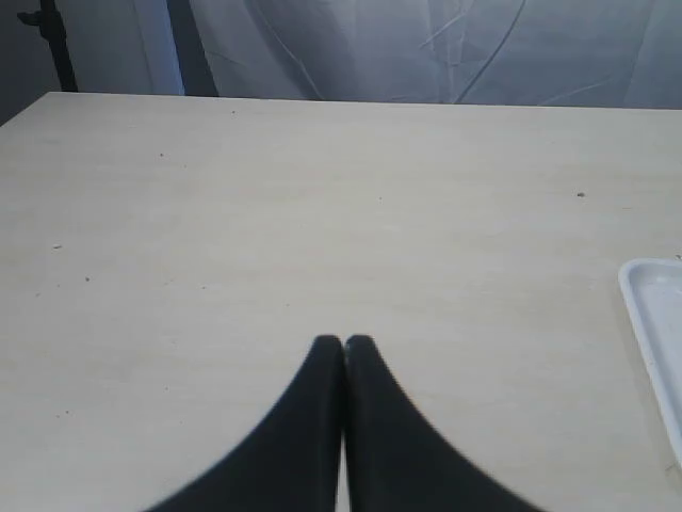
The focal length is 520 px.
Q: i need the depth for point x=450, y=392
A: Close to 0.303 metres.
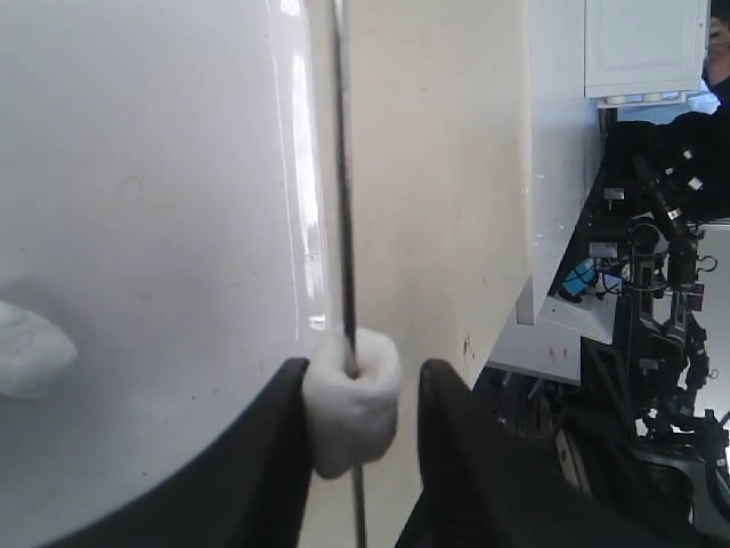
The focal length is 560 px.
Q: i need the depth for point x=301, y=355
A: Close to 0.268 metres.
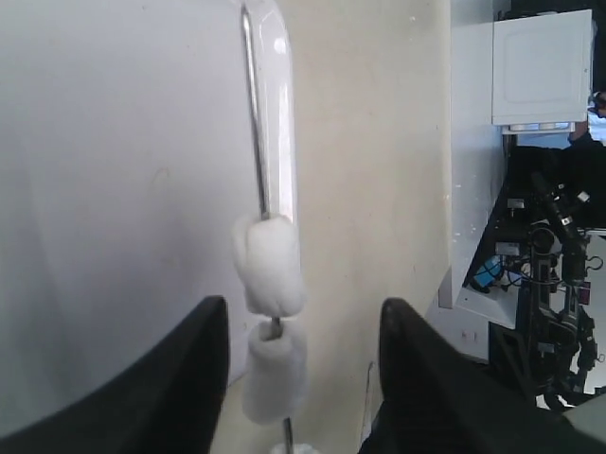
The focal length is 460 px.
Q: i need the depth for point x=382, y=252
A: Close to 0.469 metres.
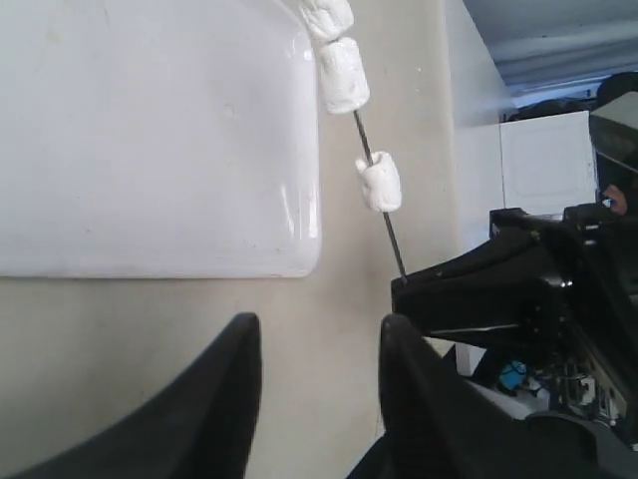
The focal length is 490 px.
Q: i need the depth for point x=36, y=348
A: Close to 0.178 metres.
